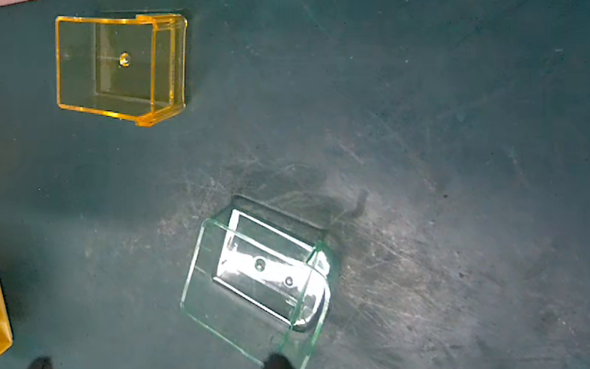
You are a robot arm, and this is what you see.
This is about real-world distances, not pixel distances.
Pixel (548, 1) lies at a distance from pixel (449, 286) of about 11.2 centimeters.
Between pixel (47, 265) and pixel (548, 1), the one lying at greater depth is pixel (47, 265).
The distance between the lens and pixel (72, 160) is 27.4 centimeters.
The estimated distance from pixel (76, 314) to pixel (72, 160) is 9.1 centimeters.
